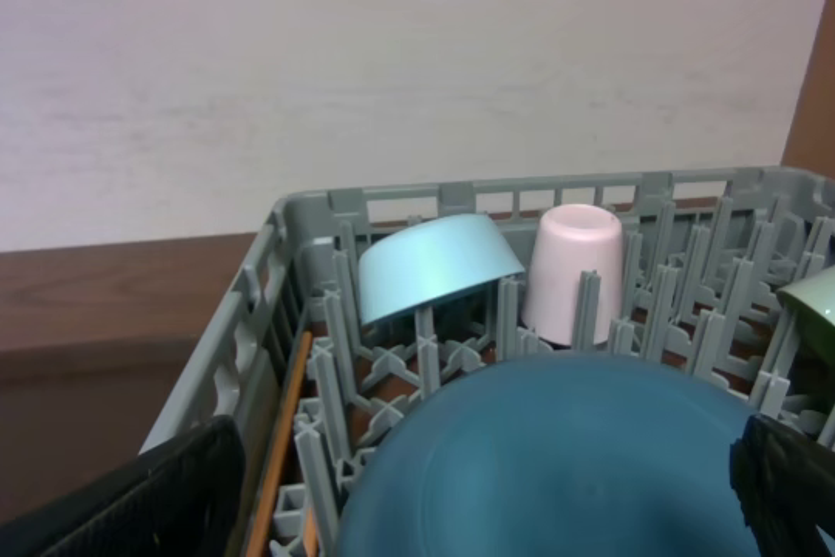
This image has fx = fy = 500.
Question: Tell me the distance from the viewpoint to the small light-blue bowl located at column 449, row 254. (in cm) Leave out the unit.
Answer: 30.4

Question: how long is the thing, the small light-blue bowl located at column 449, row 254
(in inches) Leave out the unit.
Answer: 3.8

